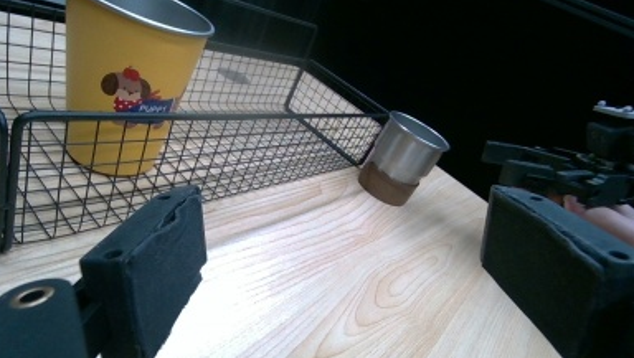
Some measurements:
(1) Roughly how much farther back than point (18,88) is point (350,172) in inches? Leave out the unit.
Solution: 6.5
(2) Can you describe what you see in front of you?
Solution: I see a light wooden surface with a black wire mesh basket on it, and a yellow cup with a cartoon puppy stands inside the basket. A silver metal cup with a brown band around its base is near the basket's far corner. My dark gripper fingers are open in the foreground, and other dark mechanical equipment is at the right against a black background.
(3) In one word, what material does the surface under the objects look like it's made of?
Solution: Wood
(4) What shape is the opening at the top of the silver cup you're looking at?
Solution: Round
